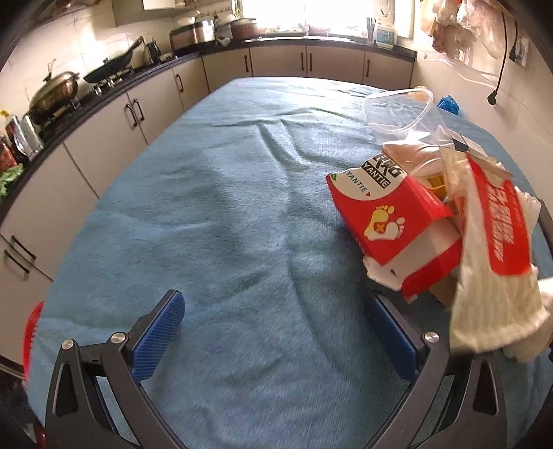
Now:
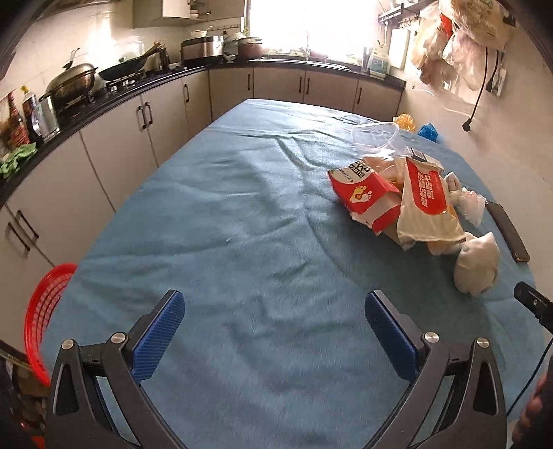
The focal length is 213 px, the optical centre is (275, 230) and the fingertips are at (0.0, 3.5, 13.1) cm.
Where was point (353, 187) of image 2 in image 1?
[370, 208]
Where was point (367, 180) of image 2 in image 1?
[396, 195]
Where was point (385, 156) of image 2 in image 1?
[418, 143]
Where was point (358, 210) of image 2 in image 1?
[380, 257]
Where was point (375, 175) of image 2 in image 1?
[411, 185]
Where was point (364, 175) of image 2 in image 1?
[390, 185]
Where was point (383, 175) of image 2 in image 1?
[418, 178]
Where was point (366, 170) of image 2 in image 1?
[394, 174]
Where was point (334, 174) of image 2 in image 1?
[338, 182]
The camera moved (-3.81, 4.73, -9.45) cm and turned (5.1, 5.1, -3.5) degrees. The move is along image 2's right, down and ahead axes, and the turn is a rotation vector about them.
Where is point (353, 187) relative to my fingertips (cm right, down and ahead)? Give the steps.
In image 1: (370, 208)
Lens distortion: small
With the camera's turn undone = (370, 208) rotated by (-5.1, -5.1, 3.5) degrees = (348, 233)
Disparity in y = 233 - 187 = 46 px
Pixels from centre = 233 - 230 = 3 px
Depth = (focal length * move down - pixels from centre * move ahead) / disparity = (213 * 4.73 - 3 * (-9.45)) / 46 = (1007.49 - (-28.35)) / 46 = 1035.84 / 46 = 22.5 cm
Right of the camera ≈ 8.8 cm
Down from the camera ≈ -4.8 cm
Offset = (right, down, depth) - fingertips = (8.8, -4.8, 22.5) - (0.0, 3.5, 13.1) = (8.8, -8.3, 9.4) cm
Would closing now pinch that exact spot? no
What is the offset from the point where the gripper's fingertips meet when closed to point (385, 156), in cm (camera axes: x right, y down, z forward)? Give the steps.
In image 1: (418, 143)
Lens distortion: significant, but it mostly cancels in the depth
With the camera's turn undone = (418, 143) rotated by (-5.1, -5.1, 3.5) degrees = (392, 176)
Disparity in y = 176 - 156 = 20 px
Pixels from centre = 176 - 230 = -54 px
Depth = (focal length * move down - pixels from centre * move ahead) / disparity = (213 * 4.73 - (-54) * (-9.45)) / 20 = (1007.49 - 510.3) / 20 = 497.19 / 20 = 24.9 cm
Right of the camera ≈ 14.9 cm
Down from the camera ≈ -10.1 cm
Offset = (right, down, depth) - fingertips = (14.9, -10.1, 24.9) - (0.0, 3.5, 13.1) = (14.9, -13.6, 11.8) cm
Would closing now pinch that exact spot? no
